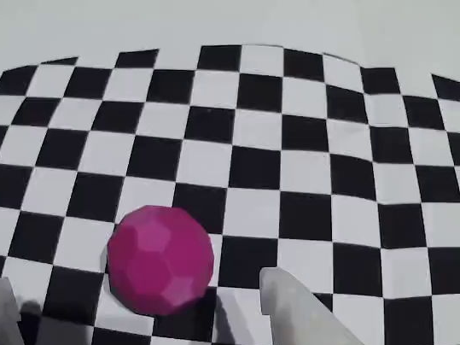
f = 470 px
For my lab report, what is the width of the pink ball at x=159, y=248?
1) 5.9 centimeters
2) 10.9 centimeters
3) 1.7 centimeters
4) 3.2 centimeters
4)
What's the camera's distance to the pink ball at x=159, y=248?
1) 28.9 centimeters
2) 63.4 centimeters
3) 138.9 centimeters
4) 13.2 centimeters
4)
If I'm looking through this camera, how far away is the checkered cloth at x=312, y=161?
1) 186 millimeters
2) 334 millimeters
1)
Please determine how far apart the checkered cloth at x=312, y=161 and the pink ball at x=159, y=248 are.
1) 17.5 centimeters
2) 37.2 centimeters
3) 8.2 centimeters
3)
